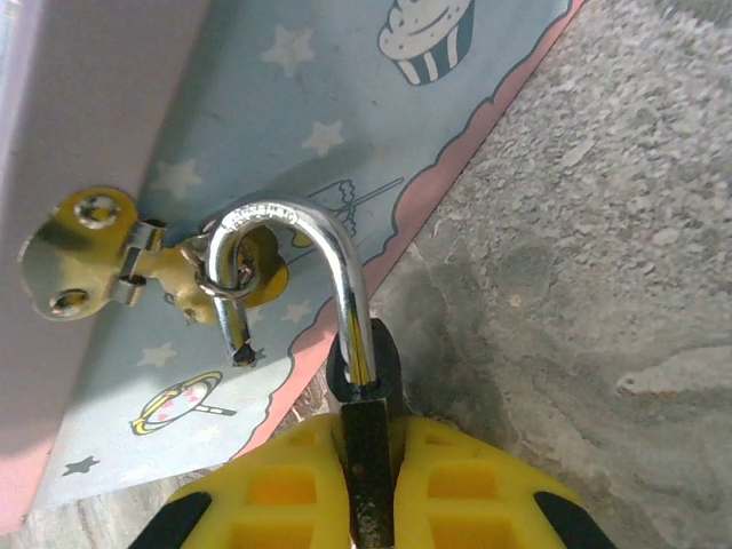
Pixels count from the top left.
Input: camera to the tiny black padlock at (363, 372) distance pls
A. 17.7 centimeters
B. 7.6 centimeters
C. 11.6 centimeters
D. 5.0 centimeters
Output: B
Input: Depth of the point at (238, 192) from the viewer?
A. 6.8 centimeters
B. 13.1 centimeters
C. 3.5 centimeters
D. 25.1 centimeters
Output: A
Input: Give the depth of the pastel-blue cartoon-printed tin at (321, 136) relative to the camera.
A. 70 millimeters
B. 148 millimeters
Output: A
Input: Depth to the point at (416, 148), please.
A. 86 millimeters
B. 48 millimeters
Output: A
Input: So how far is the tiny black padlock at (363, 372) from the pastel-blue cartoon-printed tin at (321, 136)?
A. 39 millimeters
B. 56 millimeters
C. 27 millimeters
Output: A
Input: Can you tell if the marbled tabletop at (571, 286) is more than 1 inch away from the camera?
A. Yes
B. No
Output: A
